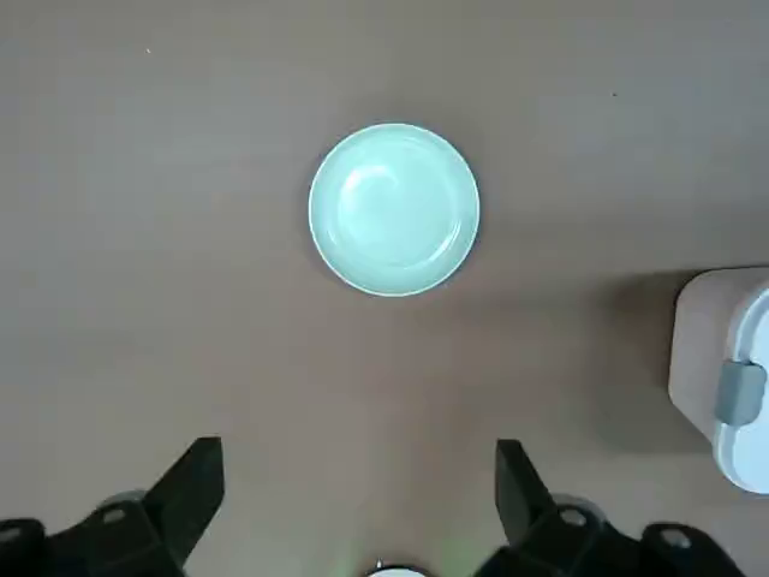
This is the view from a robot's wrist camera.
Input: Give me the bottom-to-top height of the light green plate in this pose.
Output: 1.9 cm
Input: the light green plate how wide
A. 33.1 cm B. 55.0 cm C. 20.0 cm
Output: C.
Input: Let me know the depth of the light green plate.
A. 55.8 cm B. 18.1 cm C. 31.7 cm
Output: A.
